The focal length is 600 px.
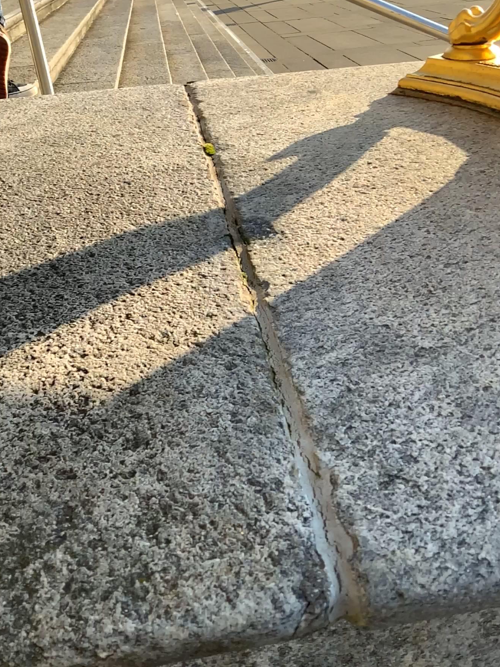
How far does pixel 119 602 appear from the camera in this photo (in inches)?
13.5

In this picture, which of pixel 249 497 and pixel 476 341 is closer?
pixel 249 497

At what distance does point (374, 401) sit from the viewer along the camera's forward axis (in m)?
0.46

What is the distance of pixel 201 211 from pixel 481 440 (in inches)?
18.1

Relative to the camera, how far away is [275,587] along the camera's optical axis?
0.34 meters

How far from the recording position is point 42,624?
1.09ft

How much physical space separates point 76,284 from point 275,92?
87 centimetres

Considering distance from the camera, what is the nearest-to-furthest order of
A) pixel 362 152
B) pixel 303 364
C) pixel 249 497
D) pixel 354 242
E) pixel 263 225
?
pixel 249 497 → pixel 303 364 → pixel 354 242 → pixel 263 225 → pixel 362 152

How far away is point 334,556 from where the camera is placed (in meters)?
0.36

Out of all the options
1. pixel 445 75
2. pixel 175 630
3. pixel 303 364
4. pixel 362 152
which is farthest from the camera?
pixel 445 75

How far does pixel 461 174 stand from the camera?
31.9 inches

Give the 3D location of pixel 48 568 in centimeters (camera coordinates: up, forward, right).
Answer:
(-14, 36, -12)

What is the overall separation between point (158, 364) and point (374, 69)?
1.23m

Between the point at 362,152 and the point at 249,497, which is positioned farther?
the point at 362,152

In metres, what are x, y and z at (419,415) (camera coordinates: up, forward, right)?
(-0.06, 0.44, 0.12)

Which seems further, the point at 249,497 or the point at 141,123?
the point at 141,123

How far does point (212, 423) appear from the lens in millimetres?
446

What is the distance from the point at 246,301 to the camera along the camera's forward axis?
1.90ft

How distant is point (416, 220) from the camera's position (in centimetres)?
70

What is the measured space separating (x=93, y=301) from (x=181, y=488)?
0.85 feet

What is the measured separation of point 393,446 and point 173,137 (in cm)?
79

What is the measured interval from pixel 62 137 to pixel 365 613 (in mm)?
981

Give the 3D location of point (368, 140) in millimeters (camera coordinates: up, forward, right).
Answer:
(309, 955, 189)
